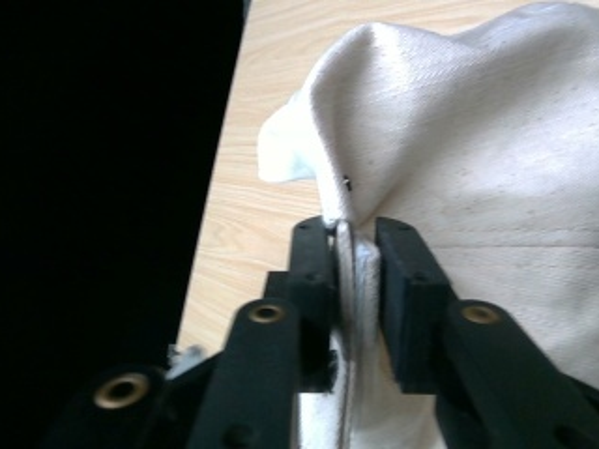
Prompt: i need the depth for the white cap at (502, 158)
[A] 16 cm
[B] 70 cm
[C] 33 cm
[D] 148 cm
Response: [A] 16 cm

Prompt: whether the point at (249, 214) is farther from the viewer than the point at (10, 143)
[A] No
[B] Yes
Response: [A] No

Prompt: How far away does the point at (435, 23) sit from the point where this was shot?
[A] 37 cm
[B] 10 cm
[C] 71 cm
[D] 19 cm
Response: [A] 37 cm

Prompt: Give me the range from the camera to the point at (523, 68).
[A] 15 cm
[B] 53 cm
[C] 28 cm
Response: [A] 15 cm

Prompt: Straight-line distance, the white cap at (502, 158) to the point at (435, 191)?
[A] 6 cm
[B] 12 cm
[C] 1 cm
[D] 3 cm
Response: [D] 3 cm

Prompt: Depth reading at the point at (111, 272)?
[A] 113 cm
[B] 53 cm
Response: [A] 113 cm

